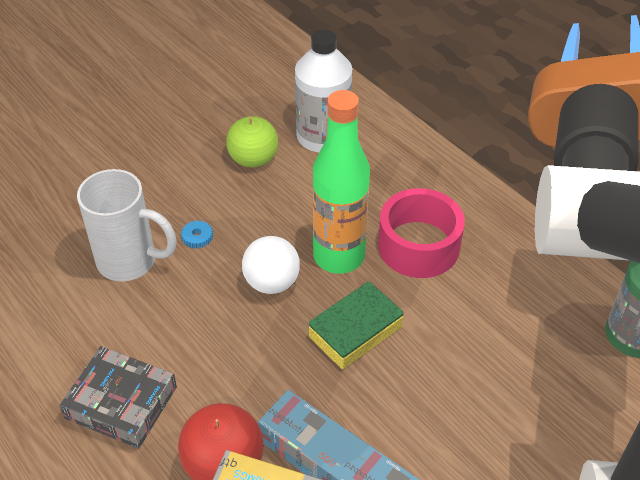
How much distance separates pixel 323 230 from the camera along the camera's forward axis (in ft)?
3.327

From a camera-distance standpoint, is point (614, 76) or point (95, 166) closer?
point (614, 76)

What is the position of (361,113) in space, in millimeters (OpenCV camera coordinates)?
(55, -168, 1239)

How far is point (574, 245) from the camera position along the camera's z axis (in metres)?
0.670

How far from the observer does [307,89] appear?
1120 mm

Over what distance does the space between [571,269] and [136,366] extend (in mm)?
497

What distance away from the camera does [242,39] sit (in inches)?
52.90

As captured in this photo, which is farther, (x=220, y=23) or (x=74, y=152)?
(x=220, y=23)

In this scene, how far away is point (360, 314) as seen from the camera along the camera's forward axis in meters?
0.988

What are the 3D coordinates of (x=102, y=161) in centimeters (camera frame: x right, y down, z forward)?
(-27.5, -9.9, 117.9)

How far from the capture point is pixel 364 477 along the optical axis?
0.855 metres

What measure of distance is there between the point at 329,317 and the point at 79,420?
273mm

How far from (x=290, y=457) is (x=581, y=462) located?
0.927ft

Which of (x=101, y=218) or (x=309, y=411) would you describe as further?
(x=101, y=218)

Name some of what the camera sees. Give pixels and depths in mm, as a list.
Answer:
- bottle (340, 190): 958 mm
- gear (198, 239): 1082 mm

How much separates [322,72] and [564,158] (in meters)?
0.433

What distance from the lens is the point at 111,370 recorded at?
94.3 centimetres

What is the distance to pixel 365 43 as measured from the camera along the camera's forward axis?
2.640m
